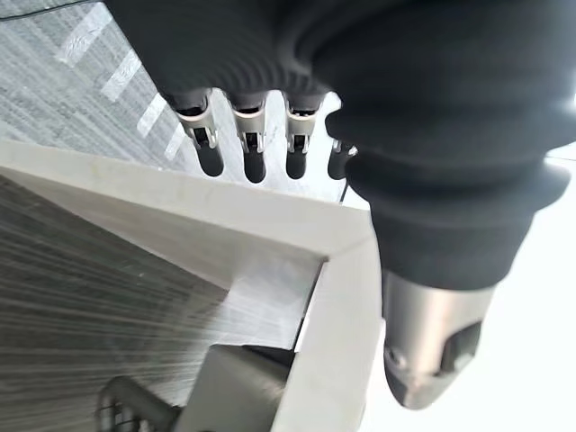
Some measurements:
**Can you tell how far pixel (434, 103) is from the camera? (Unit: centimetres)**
4.3 cm.

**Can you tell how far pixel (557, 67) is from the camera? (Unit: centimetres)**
3.8 cm.

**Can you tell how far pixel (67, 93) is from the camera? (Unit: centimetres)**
68.1 cm.

